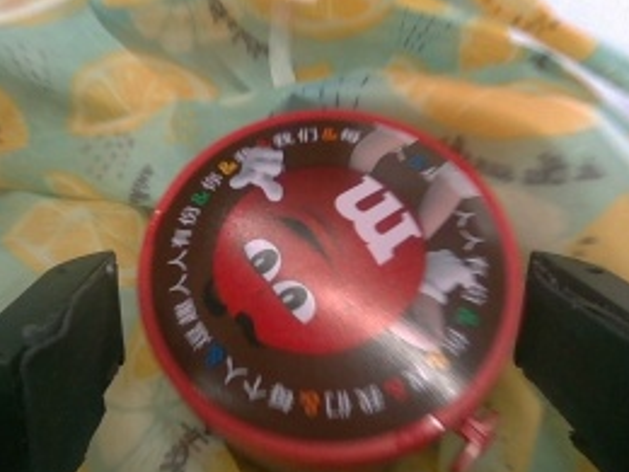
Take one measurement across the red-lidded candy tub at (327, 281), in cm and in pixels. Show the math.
Physical size ≈ 6.1 cm
Edges: (331, 112), (331, 463)
Size in the image = 463 − 112 = 351 px
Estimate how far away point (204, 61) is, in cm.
16.0
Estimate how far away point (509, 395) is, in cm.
11.0
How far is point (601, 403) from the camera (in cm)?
7.2
